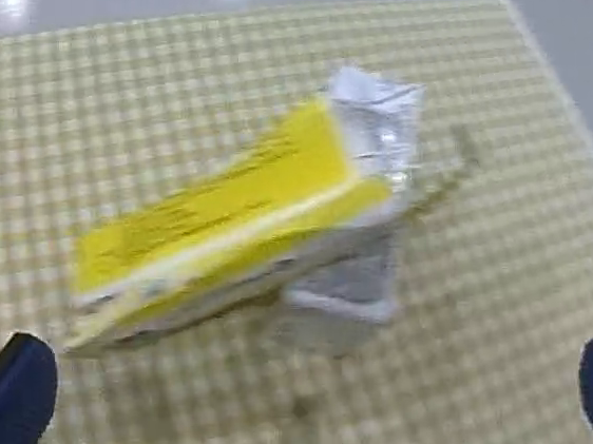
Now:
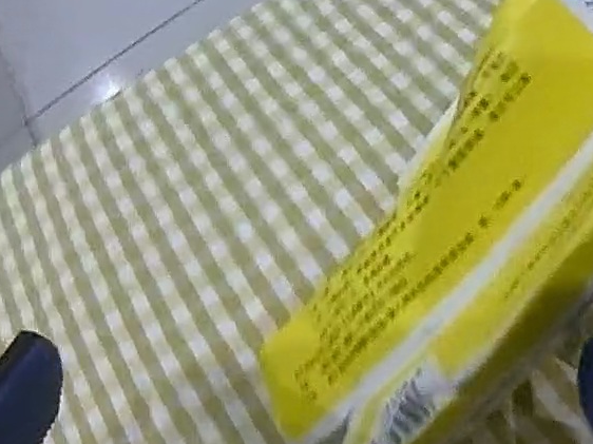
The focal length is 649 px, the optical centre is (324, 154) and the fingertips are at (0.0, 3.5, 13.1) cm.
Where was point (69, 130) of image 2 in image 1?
out of view
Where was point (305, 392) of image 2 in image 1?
[97, 269]
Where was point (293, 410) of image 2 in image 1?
[85, 279]
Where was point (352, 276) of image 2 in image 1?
[155, 212]
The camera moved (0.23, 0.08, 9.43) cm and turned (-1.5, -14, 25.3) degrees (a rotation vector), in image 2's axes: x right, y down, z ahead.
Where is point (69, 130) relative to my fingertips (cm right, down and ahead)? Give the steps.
Same point in image 1: out of view, so can't triangulate
Depth by eye ≈ 24.2 cm
Right of the camera ≈ -10.1 cm
Down from the camera ≈ -1.0 cm
Offset = (right, down, depth) - fingertips = (-10.1, -1.0, 24.2) - (0.0, 3.5, 13.1) = (-10.1, -4.5, 11.1) cm
If I closed now, would that point be between the fingertips? no
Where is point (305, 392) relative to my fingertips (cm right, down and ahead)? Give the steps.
Same point in image 1: (97, 269)
Lens distortion: large, but it mostly cancels out here
With the camera's turn undone = (97, 269) rotated by (1.5, 14, -25.3) degrees = (323, 296)
Parallax in y = 296 - 392 = -96 px
Pixels from centre = 296 - 154 = 142 px
Depth = (focal length * move down - pixels from centre * move ahead) / parallax = (649 * 0.08 - 142 * 9.43) / (-96) = (51.92 - 1339.06) / (-96) = -1287.14 / (-96) = 13.4 cm
Right of the camera ≈ -0.4 cm
Down from the camera ≈ 5.2 cm
Offset = (right, down, depth) - fingertips = (-0.4, 5.2, 13.4) - (0.0, 3.5, 13.1) = (-0.4, 1.7, 0.3) cm
If I closed now, would that point be between the fingertips? maybe
